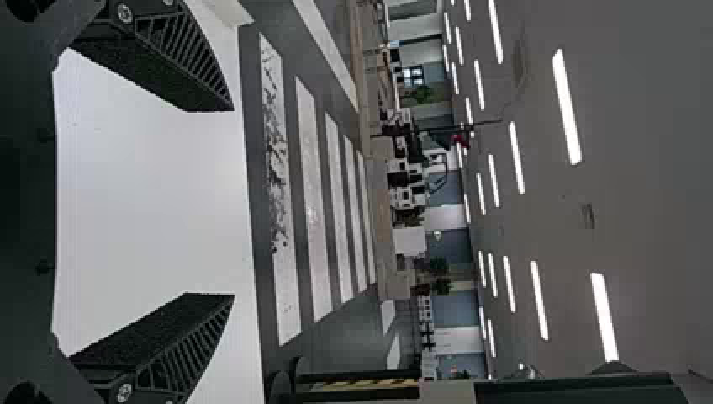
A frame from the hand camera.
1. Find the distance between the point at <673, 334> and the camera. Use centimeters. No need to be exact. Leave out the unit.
261
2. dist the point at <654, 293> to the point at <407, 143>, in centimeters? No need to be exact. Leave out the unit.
752
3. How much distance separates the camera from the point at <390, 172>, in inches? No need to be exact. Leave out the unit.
368
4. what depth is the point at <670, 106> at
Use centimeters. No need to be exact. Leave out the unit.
238
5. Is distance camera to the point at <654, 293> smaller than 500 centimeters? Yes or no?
Yes
